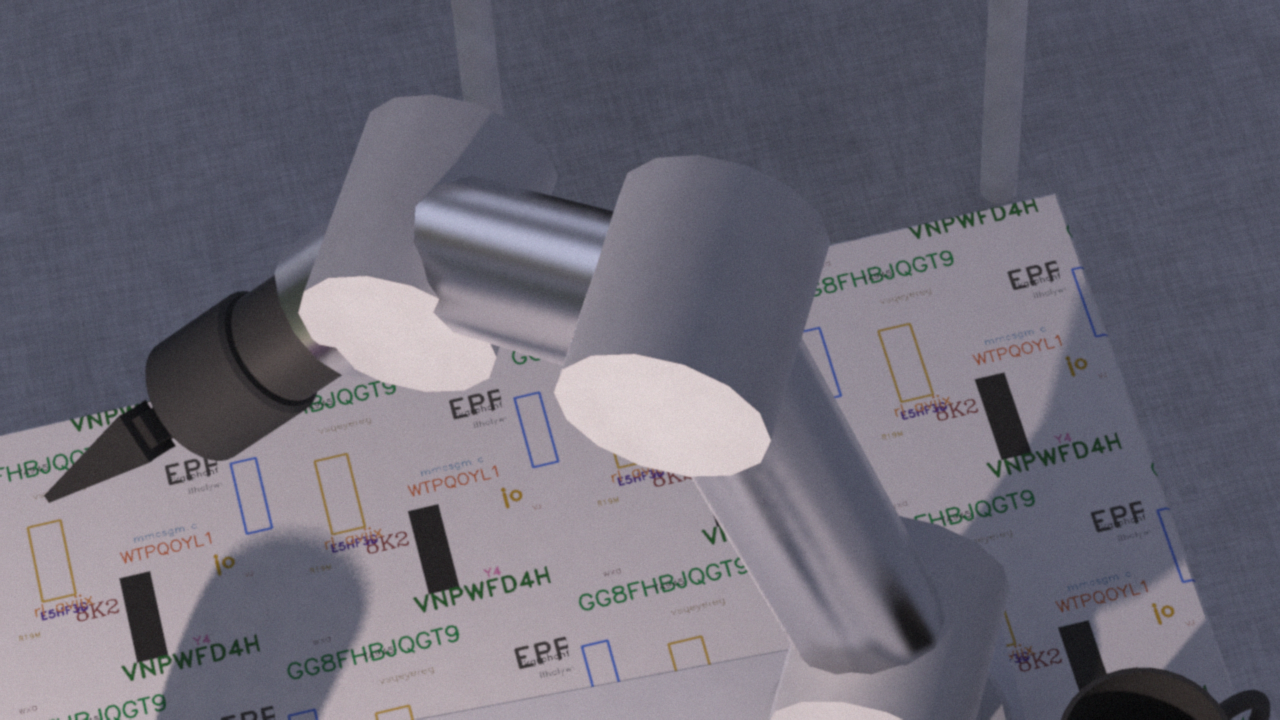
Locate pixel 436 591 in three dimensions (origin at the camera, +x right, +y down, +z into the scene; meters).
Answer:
(-0.110, 0.126, 2.458)

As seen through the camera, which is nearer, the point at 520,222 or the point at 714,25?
the point at 520,222

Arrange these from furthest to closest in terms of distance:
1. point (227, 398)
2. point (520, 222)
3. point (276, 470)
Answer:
point (276, 470)
point (227, 398)
point (520, 222)

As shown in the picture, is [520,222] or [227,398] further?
[227,398]

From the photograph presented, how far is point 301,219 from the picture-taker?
3.419 meters

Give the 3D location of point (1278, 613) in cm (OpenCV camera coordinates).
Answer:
(45.3, 18.0, 321.2)

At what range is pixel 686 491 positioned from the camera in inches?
97.81

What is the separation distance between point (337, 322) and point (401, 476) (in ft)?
0.965

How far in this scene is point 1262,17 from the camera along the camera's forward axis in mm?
3482

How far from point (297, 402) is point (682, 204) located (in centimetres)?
33.2

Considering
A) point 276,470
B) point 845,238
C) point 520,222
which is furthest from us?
point 845,238

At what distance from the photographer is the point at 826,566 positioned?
85.06 inches

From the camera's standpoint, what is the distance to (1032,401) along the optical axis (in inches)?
98.65

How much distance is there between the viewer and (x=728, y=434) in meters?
2.032

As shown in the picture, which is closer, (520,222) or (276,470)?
(520,222)

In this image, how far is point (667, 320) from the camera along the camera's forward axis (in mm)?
2003

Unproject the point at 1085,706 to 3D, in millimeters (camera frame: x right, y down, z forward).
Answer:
(227, 177, 2311)

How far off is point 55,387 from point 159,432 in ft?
3.521

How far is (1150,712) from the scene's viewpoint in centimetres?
233.8

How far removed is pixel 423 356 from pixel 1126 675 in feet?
1.305

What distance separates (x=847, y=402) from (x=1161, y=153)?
0.969 meters

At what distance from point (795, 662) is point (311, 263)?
0.313m

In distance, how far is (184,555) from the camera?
8.122ft
